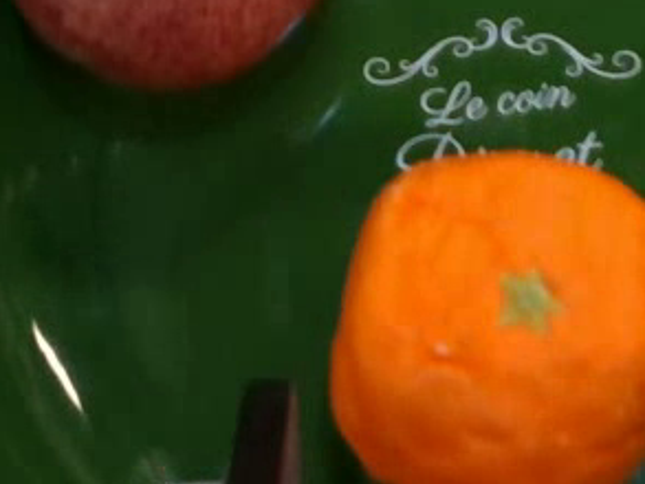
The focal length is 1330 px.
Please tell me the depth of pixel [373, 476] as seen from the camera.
22.5 centimeters
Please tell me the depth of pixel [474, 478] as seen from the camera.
20.4 centimeters
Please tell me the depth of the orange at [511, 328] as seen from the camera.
20.0 centimeters
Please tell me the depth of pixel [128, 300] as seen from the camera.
25.6 centimeters
